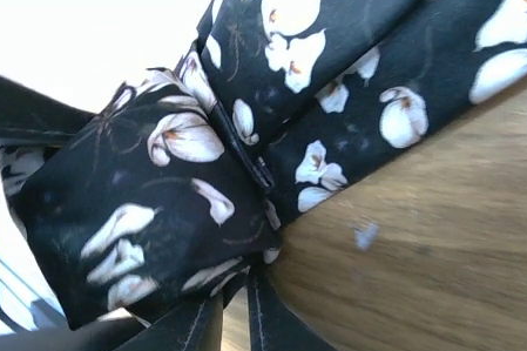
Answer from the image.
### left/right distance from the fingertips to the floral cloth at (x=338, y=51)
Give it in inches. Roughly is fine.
Taken left-right from the claw, the floral cloth at (x=338, y=51) is located 1 inch right.

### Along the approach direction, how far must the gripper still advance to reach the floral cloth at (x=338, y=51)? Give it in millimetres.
Ignoring sideways offset, the floral cloth at (x=338, y=51) is ahead of the fingertips along the approach axis by 5 millimetres.

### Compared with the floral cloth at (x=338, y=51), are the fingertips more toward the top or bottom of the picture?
The fingertips are nearer the bottom of the picture than the floral cloth at (x=338, y=51).

